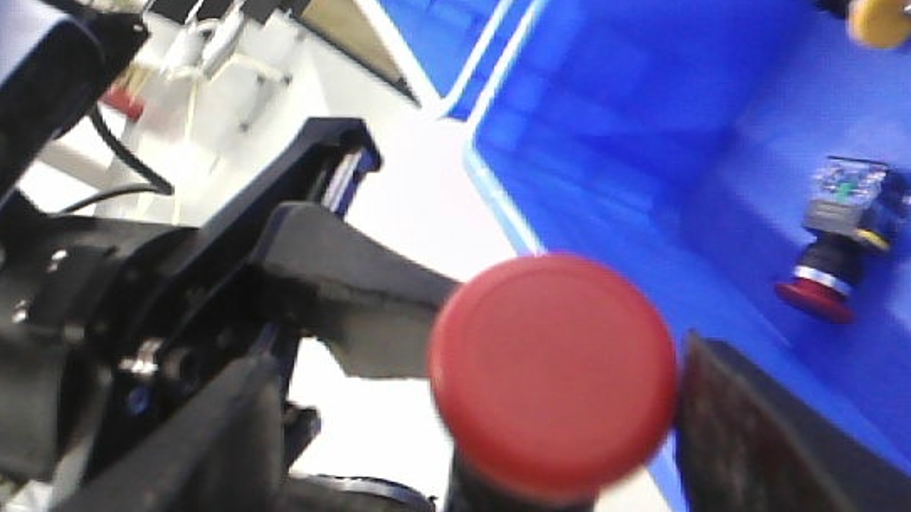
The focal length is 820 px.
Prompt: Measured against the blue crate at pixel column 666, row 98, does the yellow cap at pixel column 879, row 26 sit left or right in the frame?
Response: right

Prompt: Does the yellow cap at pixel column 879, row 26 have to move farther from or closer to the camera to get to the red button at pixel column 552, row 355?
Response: closer

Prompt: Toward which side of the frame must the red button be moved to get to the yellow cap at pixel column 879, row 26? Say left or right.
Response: right

